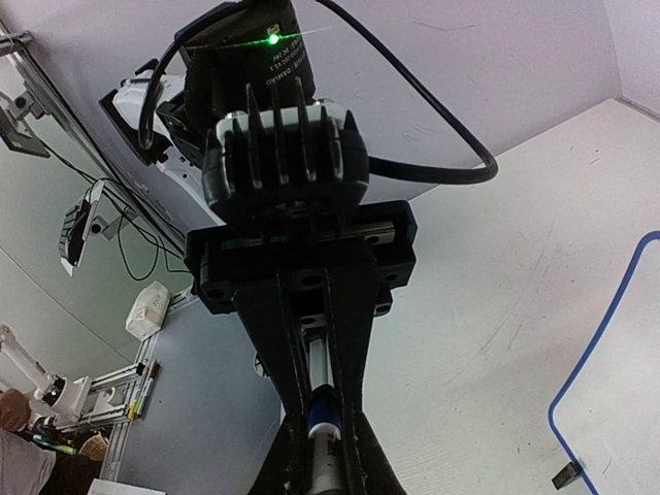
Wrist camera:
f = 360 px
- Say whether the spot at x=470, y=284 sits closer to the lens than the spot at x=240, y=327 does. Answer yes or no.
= Yes
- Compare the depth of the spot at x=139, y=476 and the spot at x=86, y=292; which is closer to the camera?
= spot at x=139, y=476
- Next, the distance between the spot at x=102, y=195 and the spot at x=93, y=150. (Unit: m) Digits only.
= 0.118
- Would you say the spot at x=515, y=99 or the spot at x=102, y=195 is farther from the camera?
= spot at x=102, y=195
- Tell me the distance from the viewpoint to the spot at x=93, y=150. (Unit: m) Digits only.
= 0.594
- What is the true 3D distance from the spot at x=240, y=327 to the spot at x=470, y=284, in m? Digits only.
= 0.439
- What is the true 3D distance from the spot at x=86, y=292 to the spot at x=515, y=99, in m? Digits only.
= 1.733
